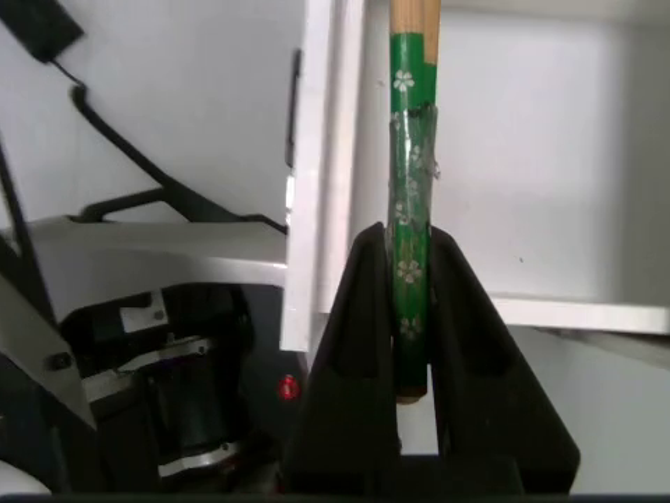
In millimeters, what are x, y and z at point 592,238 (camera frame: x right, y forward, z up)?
(261, 441, 13)

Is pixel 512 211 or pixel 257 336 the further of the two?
pixel 257 336

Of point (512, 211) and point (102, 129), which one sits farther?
point (102, 129)

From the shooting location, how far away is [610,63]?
1.447 feet

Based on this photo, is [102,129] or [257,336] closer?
[257,336]

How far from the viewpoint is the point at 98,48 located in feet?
2.847

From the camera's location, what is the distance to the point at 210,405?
2.066ft

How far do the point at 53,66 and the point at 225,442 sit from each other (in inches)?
29.35

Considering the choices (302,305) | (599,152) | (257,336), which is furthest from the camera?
(257,336)

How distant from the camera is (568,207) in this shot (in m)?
0.445

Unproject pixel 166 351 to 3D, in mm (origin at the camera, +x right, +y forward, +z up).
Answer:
(-228, 637, -136)

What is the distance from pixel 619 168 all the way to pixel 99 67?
875 millimetres

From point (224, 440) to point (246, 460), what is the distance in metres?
0.043

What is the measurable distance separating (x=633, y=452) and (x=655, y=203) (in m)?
0.252

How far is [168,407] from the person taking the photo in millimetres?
630

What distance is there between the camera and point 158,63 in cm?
85.5

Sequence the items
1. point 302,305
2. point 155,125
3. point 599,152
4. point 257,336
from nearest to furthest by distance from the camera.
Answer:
point 302,305 < point 599,152 < point 257,336 < point 155,125

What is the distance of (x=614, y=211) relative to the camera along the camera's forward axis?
439 millimetres

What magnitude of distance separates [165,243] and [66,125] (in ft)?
1.446

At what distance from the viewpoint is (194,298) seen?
24.56 inches

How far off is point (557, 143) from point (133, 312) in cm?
56.9

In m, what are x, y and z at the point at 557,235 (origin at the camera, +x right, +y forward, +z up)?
(0.226, 0.445, 0.016)

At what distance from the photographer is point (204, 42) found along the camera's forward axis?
84.5 cm
